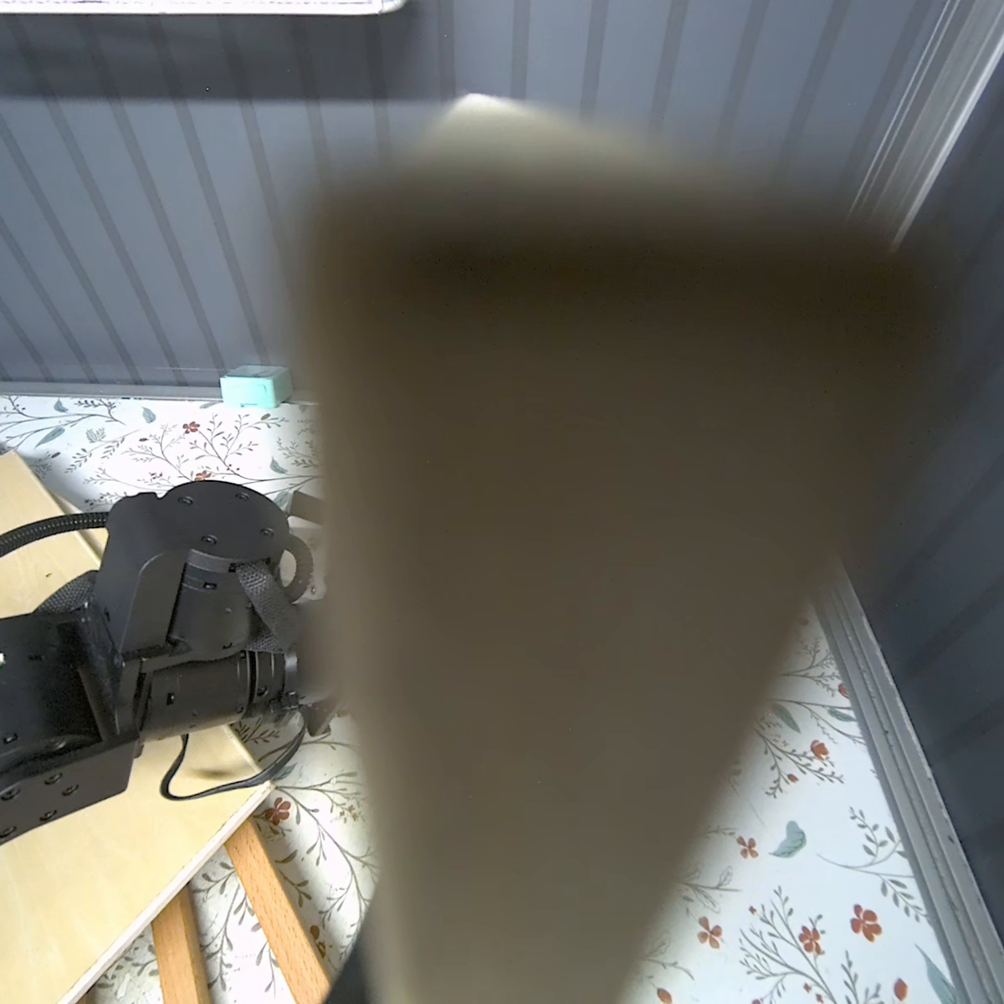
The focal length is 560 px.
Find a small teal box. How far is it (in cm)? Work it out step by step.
Position in the image: (256, 385)
Edges: (221, 386), (291, 386)
Apparent size = 291 − 221 = 70 px
Physical size ≈ 7.3 cm
Distance = focal length × physical size / apparent size = 560 × 7.3 / 70 = 58.4 cm
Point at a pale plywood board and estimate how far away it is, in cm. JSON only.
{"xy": [16, 929], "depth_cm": 28.9}
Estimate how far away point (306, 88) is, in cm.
45.4
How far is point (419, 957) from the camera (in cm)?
6.7
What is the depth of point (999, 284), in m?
0.373
